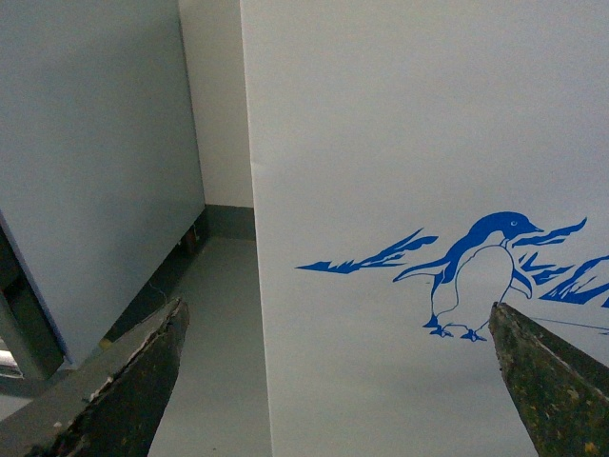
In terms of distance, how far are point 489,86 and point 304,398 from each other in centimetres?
35.6

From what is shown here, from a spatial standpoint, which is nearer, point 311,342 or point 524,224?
point 524,224

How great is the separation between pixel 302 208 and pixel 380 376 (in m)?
0.200

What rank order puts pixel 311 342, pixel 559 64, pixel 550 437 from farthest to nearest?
pixel 311 342 → pixel 559 64 → pixel 550 437

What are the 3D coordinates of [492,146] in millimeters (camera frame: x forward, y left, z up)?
(252, -126, 59)

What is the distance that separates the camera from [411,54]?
234 millimetres

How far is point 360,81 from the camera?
9.70 inches

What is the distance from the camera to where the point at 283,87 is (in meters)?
0.258

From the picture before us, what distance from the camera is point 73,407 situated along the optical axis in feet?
0.202

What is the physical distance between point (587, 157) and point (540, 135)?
34 mm

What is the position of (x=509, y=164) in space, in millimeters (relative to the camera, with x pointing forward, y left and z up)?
(256, -139, 47)

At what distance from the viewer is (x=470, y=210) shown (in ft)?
0.911

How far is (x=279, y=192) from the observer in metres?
0.301

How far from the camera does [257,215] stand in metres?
0.318

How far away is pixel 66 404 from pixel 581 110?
0.956 ft

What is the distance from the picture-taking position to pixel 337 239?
31.3 cm

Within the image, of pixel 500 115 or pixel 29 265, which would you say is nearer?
pixel 500 115

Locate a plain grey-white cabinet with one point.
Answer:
(90, 162)
